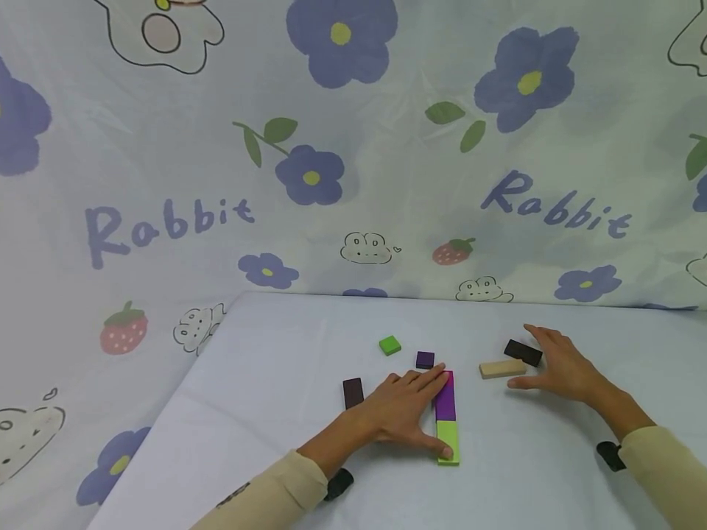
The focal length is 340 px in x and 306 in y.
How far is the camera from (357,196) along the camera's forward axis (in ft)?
1.765

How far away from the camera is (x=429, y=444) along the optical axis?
44.3cm

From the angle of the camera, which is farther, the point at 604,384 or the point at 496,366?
the point at 496,366

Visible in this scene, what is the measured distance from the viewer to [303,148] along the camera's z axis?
1.637 feet

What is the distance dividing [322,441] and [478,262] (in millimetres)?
404

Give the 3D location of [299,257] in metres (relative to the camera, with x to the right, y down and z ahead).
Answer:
(-0.099, -0.016, 0.680)

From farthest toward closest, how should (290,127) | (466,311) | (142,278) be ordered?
(466,311) > (142,278) > (290,127)

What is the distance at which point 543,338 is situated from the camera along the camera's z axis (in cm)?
51.3

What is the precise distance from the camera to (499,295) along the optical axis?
0.673 m

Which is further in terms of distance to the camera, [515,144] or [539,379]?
[539,379]

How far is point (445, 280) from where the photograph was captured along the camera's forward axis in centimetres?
65.8

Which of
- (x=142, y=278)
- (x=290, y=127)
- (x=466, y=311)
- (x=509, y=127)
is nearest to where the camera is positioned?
(x=509, y=127)

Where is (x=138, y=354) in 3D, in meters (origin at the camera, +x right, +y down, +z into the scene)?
(-0.331, 0.155, 0.598)

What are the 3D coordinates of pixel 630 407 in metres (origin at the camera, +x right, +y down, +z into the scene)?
(0.350, 0.202, 0.387)

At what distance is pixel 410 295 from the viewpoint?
720 mm

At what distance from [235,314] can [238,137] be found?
15.60 inches

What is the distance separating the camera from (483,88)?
15.37 inches

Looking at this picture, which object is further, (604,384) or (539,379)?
(539,379)

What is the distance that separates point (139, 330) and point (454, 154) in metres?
0.525

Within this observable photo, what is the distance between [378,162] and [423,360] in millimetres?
370

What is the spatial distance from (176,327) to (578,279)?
0.723m

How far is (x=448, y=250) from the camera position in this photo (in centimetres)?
59.4

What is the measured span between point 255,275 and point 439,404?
0.452 meters
